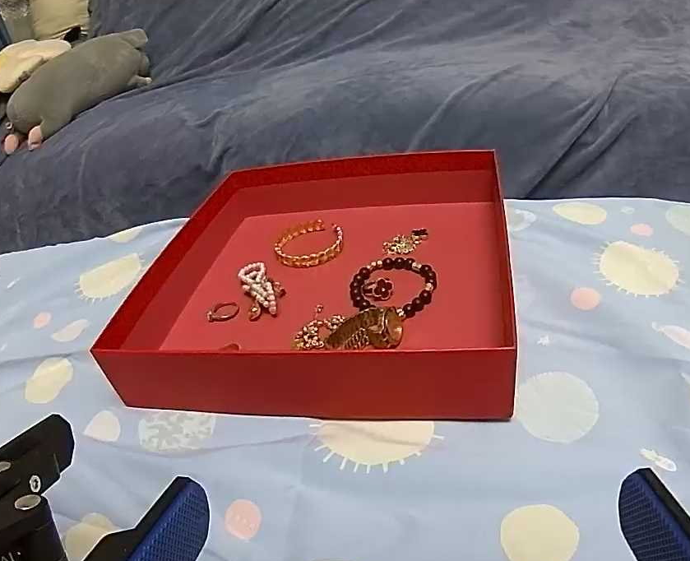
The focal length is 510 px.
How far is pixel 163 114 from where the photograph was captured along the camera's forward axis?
0.949 metres

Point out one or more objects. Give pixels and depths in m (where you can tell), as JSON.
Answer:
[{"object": "shallow red box", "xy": [309, 382], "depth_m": 0.248}, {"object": "gold watch", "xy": [367, 331], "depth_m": 0.305}, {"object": "gold bangle", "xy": [309, 244]}, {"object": "dark bead bracelet", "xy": [391, 285]}, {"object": "pearl bow clip", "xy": [257, 284], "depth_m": 0.360}]

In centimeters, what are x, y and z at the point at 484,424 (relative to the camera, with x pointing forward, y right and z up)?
(24.3, 7.0, -7.3)

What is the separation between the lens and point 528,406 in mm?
247

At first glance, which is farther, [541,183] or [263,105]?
[263,105]

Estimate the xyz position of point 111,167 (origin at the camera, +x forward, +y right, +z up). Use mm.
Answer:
(946, -482, 237)

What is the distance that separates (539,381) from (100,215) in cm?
98.2

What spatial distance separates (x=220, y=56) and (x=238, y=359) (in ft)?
3.898

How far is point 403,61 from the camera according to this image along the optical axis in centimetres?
92.7

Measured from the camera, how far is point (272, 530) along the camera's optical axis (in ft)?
0.696

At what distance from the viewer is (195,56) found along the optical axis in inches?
49.33

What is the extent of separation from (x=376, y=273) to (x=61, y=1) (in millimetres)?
1808

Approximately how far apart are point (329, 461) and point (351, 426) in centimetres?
2.4

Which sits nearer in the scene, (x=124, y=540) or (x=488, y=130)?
(x=124, y=540)

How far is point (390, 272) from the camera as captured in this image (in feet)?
1.196

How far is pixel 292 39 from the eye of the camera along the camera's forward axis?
3.742 feet

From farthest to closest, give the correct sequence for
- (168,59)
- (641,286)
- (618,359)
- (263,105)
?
(168,59)
(263,105)
(641,286)
(618,359)

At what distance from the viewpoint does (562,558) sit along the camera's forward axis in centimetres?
17.5
